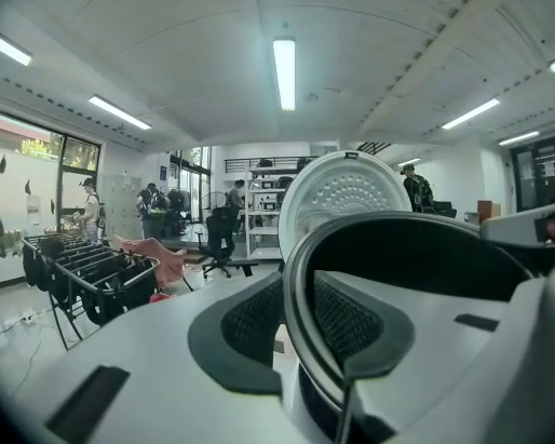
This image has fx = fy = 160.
> Can you see the lid?
yes
